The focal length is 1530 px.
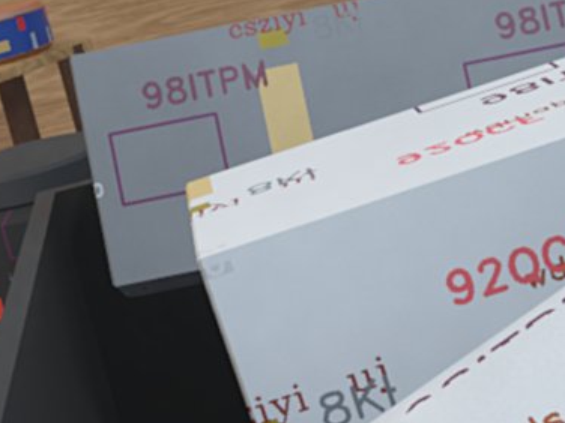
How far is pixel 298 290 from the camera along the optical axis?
32.7cm

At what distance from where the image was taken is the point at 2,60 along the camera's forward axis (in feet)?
3.47

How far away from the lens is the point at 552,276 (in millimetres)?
332

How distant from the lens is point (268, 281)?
0.33 metres

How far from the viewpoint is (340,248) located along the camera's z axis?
0.33 meters

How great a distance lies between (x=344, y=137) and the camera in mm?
387

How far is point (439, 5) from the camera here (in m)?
0.48

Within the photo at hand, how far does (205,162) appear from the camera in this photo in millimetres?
473

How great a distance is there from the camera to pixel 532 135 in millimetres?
334
